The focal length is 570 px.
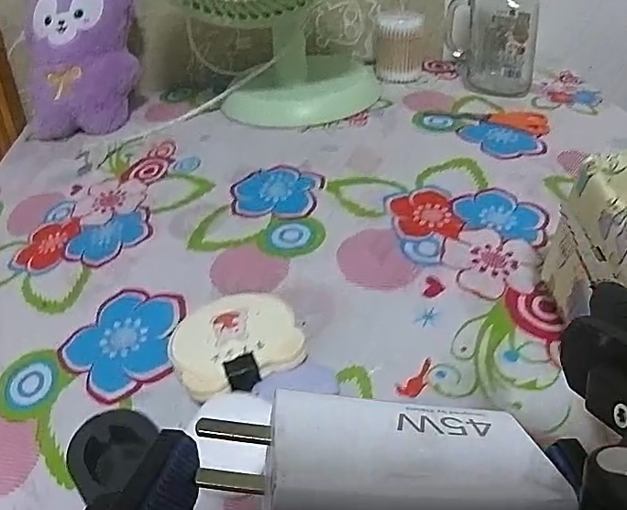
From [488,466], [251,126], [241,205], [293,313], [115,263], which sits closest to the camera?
[488,466]

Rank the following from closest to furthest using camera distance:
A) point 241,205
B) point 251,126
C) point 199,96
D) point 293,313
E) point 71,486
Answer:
point 71,486, point 293,313, point 241,205, point 251,126, point 199,96

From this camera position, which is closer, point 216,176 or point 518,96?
point 216,176

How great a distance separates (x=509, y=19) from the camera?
531 mm

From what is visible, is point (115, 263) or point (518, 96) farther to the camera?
point (518, 96)

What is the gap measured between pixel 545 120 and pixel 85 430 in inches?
19.56

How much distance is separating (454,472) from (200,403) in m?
0.219

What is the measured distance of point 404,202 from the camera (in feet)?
1.390

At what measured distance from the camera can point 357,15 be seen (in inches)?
25.74

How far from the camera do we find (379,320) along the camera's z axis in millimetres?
325

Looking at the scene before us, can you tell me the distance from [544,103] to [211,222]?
0.388m

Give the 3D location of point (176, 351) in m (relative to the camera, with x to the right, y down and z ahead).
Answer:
(-0.076, 0.052, 0.301)

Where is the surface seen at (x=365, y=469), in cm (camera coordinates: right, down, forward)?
(0.8, 3.5, 8.8)

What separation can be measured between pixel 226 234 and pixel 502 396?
22.8 cm

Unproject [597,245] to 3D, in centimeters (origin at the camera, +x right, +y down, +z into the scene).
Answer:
(13.6, -0.6, 24.8)

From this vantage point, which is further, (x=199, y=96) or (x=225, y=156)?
(x=199, y=96)

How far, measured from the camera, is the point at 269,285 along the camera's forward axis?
0.358 m

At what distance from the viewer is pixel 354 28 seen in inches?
26.11

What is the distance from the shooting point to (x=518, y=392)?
0.898 ft

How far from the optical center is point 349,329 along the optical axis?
0.322 metres

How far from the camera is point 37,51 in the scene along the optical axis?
54.7 cm

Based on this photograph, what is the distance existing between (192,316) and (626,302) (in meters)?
0.249

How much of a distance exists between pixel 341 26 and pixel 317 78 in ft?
0.390
